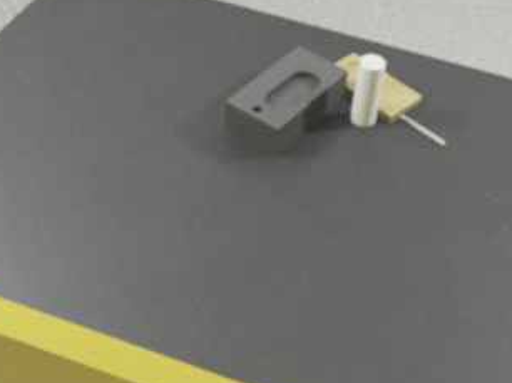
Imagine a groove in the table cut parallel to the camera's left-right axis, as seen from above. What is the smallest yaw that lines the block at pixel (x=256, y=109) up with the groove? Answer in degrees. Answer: 52
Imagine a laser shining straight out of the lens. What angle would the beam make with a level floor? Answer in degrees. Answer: 45
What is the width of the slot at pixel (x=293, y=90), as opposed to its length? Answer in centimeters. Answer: 3.6
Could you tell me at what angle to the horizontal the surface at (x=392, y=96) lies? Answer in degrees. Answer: 0
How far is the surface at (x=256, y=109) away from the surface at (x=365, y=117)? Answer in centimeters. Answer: 12.7
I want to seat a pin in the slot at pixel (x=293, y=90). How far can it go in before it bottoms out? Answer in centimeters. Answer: 0.9
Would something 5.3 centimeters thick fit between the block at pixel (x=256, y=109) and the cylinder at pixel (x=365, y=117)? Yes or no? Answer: No.
